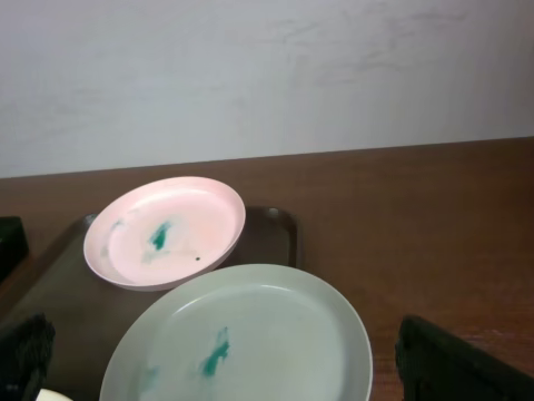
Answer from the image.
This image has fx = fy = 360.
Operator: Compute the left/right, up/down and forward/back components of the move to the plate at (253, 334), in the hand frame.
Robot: Should be 0.025m right, 0.155m down and 0.154m forward.
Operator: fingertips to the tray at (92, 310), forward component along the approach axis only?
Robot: Approx. 0.204m.
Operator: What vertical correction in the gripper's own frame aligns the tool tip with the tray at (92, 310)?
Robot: You'd move 0.175m down.
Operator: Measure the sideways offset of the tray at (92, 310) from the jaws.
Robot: It comes to 0.128m left.
